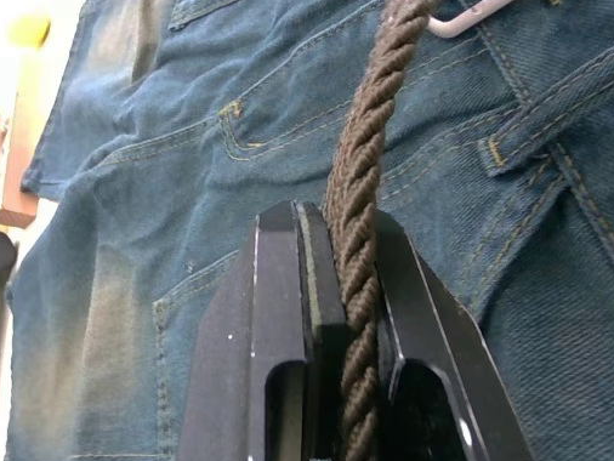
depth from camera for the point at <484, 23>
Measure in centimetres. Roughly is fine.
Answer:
17
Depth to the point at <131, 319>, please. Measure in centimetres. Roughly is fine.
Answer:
28
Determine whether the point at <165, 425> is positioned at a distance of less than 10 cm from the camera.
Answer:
No.
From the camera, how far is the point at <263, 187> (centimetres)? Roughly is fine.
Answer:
23
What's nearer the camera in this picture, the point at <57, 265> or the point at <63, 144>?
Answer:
point at <57, 265>
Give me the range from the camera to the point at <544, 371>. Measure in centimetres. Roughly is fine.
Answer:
14
